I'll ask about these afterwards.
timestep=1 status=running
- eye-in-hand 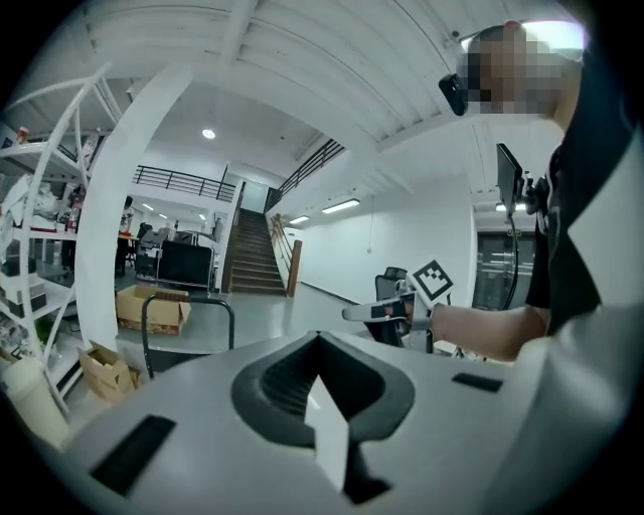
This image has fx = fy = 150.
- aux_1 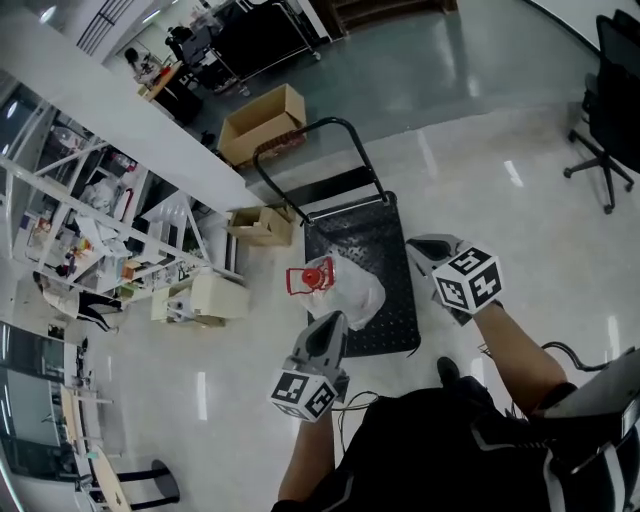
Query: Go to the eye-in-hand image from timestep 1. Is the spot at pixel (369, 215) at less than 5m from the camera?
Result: Yes.
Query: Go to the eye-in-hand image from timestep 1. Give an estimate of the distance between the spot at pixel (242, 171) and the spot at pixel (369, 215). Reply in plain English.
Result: It's about 6.96m.
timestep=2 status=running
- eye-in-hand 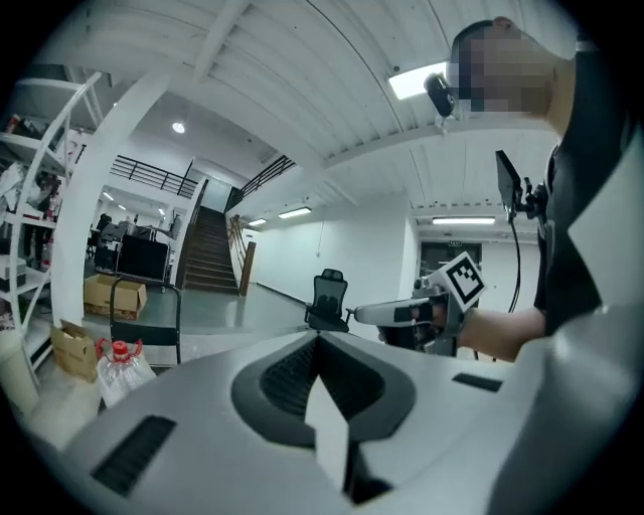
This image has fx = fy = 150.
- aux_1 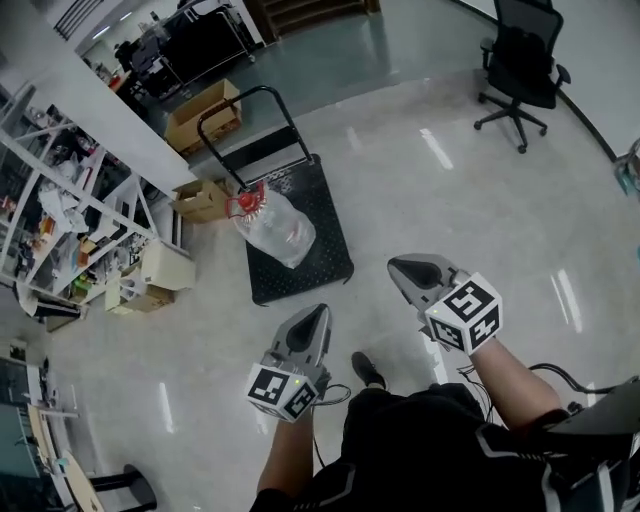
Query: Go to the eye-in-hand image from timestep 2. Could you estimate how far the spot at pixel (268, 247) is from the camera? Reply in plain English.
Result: I'd say 5.23m.
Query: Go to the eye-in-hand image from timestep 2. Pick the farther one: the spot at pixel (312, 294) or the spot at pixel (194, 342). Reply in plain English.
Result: The spot at pixel (312, 294) is further.
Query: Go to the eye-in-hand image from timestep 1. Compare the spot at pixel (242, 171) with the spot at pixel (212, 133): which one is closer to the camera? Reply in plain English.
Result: The spot at pixel (212, 133) is closest.
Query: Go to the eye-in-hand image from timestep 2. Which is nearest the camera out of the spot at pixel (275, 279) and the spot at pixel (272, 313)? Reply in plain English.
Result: The spot at pixel (272, 313) is in front.
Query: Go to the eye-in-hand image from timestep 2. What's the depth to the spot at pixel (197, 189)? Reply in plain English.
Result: 2.68m.
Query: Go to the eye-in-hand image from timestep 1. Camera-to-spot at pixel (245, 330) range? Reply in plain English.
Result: Around 1.44m.
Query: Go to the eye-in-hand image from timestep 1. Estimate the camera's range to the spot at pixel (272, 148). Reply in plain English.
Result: Roughly 5.58m.
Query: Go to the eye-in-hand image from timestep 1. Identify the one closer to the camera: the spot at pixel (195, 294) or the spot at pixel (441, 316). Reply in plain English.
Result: The spot at pixel (441, 316) is nearer the lens.
